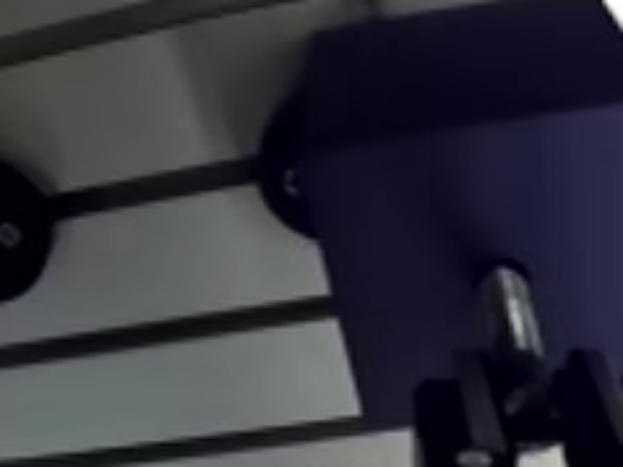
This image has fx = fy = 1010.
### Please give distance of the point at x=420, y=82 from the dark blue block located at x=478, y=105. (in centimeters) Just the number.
1.8

